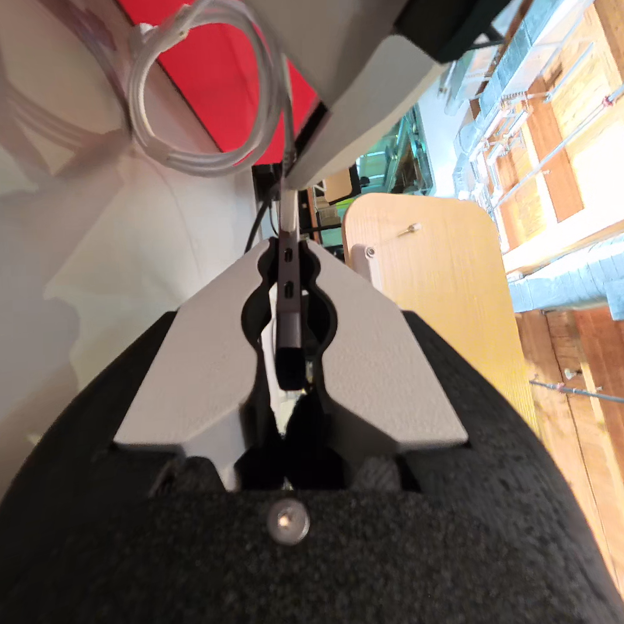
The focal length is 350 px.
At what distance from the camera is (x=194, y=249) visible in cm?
24.2

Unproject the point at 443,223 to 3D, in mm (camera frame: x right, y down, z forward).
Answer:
(162, -114, 442)

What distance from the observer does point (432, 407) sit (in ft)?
0.24

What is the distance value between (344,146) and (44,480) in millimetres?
97

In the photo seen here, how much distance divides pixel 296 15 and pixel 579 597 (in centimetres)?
11.3

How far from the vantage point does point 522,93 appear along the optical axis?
3849 millimetres

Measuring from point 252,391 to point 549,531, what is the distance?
0.05 metres

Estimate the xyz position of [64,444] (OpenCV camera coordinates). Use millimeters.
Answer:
(-45, 23, 64)

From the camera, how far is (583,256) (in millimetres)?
2789

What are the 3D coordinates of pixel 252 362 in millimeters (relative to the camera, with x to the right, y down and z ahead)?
(-14, 11, 80)

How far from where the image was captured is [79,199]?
0.13 meters

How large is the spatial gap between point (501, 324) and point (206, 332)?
45.7 centimetres

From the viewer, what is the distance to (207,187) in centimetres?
28.4

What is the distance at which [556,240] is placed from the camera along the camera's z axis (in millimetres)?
3507

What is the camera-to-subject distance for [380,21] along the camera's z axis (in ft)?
0.24

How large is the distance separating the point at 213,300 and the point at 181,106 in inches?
8.74

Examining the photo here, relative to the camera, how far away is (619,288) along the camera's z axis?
8.040 feet

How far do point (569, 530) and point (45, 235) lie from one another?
0.15 metres
